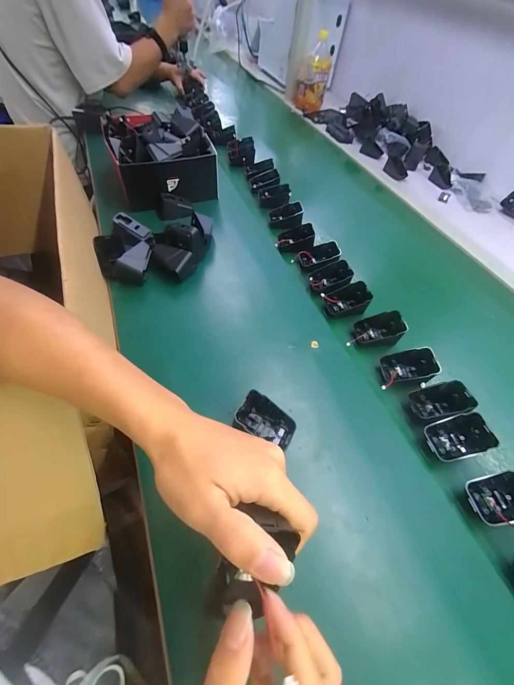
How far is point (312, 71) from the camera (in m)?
0.98
